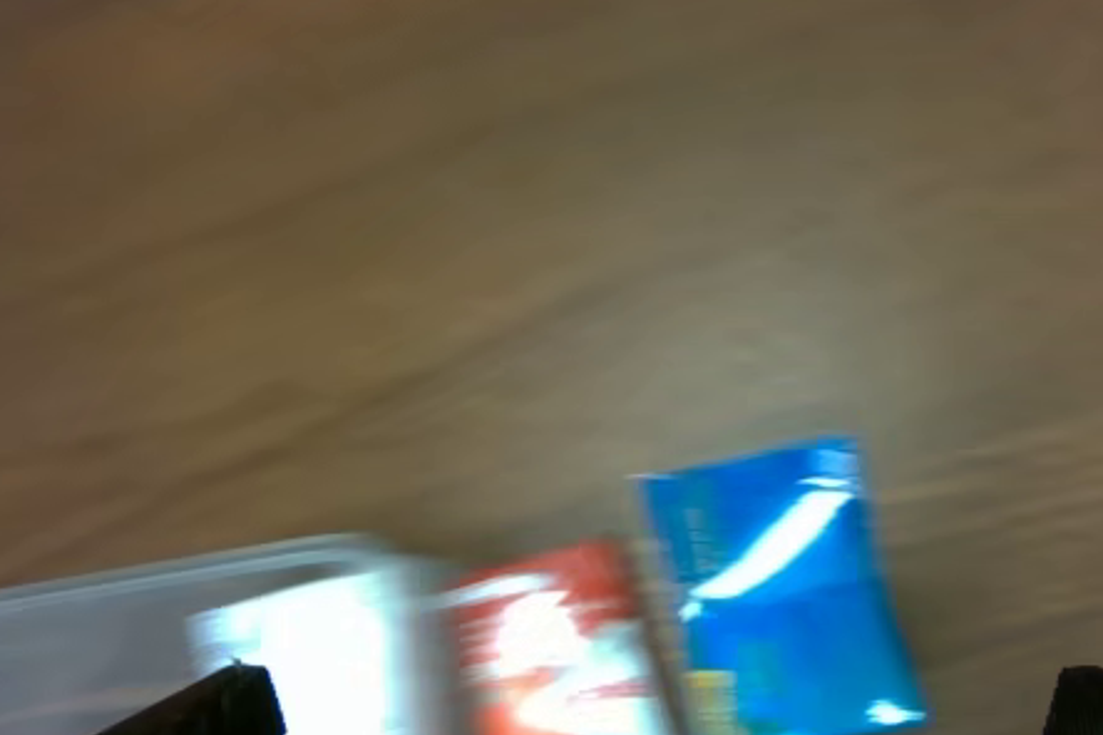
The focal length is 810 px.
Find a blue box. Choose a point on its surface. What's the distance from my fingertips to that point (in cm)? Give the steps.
Where the fingertips would meet: at (649, 712), depth ≈ 9.5 cm
Blue box: at (798, 666), depth ≈ 30.3 cm
Forward = object depth - fingertip depth = 30.3 - 9.5 = 20.8 cm
Right of the fingertips ≈ 5.6 cm
Down from the fingertips ≈ 5.9 cm
Straight-line distance = sqrt(forward^2 + right^2 + down^2) = sqrt(20.8^2 + 5.6^2 + 5.9^2) = 22.3 cm
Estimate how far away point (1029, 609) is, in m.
0.32
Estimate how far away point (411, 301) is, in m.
0.39
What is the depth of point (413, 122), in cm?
39.8
